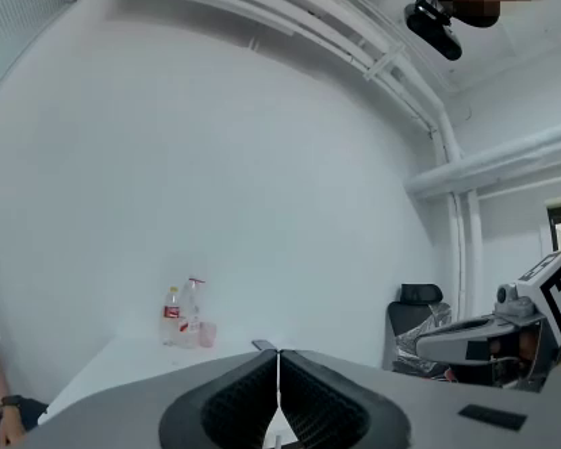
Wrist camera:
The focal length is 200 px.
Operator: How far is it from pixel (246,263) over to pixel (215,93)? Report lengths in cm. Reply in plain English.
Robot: Around 96.1cm.
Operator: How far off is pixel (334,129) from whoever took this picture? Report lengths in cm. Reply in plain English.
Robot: The camera is 144.6cm from pixel (334,129).
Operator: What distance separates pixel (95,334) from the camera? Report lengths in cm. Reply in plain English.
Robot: I'd estimate 57.6cm.
